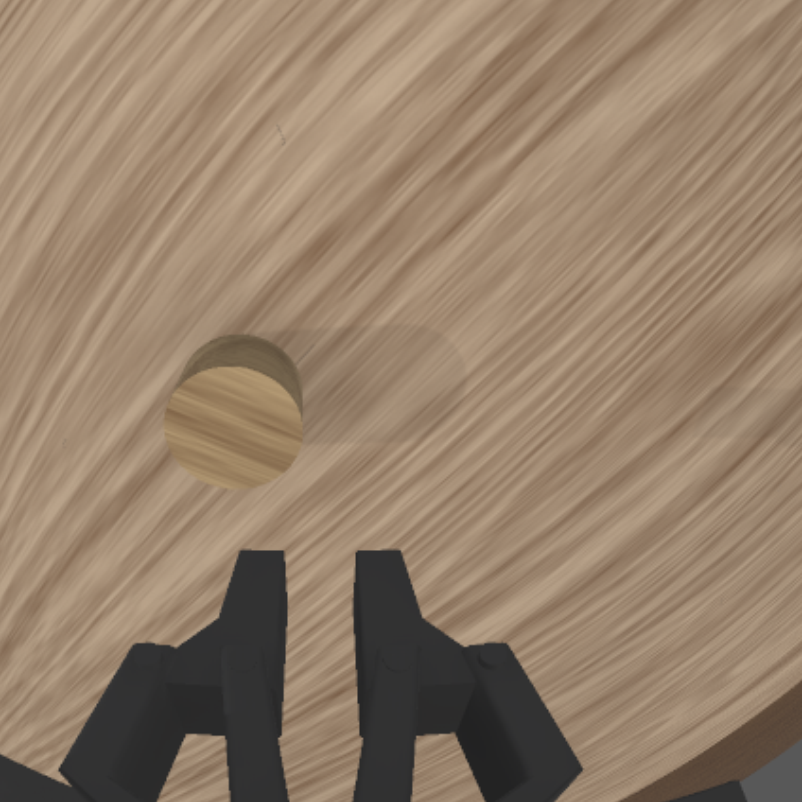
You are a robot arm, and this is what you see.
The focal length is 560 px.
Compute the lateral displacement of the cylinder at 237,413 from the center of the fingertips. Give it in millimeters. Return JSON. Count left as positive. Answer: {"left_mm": 21}
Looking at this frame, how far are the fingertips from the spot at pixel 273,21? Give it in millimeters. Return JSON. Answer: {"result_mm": 130}
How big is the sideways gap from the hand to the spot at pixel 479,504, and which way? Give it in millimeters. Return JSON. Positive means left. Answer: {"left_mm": -54}
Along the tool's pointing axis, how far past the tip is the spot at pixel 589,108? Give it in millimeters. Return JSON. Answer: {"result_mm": 73}
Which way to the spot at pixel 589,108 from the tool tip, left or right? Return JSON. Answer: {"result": "right"}
